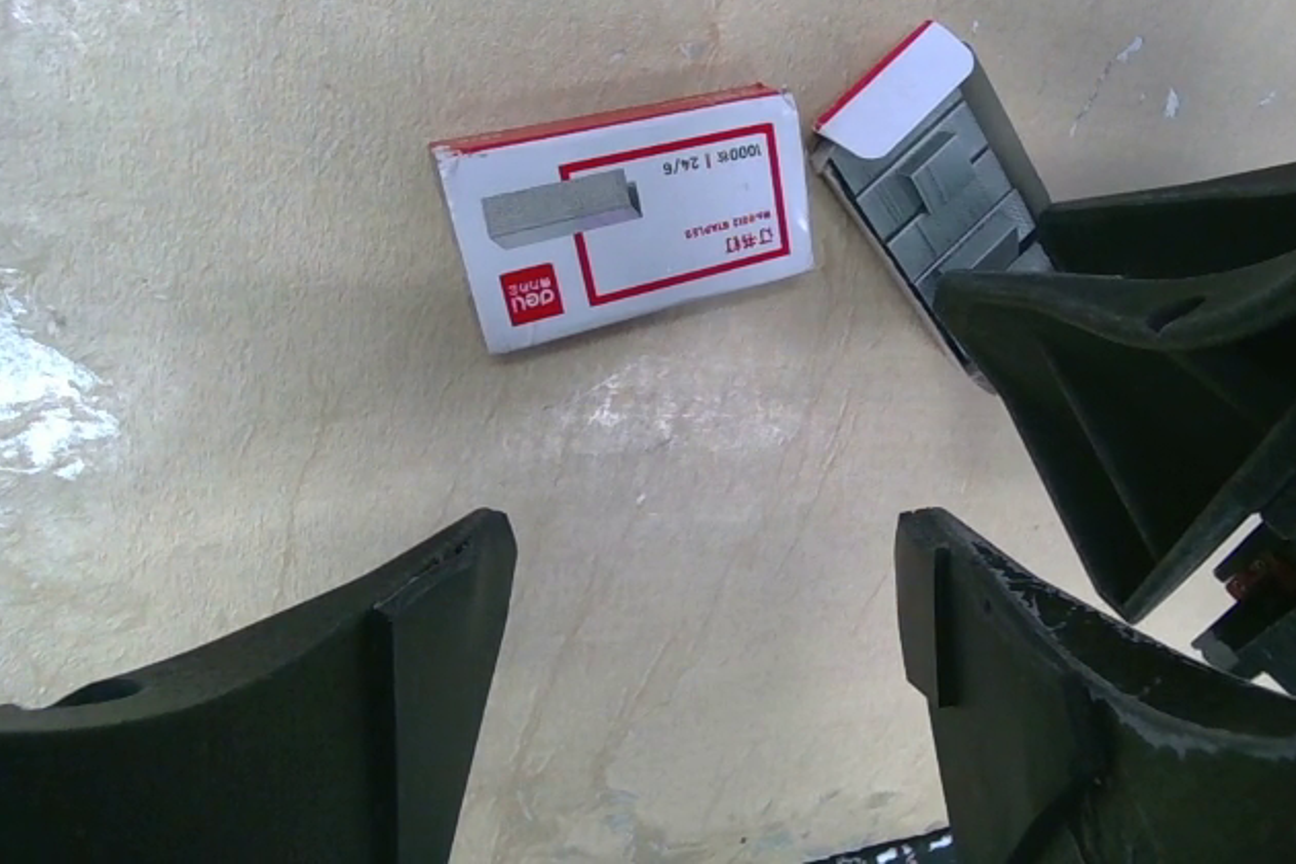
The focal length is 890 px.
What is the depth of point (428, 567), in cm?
11.1
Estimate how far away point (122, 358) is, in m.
0.15
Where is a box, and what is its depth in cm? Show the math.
Location: (629, 212)
Edges: (461, 248), (803, 188)
Span in the image = √((803 - 461)² + (248 - 188)²) = 347 px
Physical span ≈ 6.7 cm
Depth = focal length · physical span / span in the image = 890 · 6.7 / 347 = 17.2 cm
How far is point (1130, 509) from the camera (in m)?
0.15
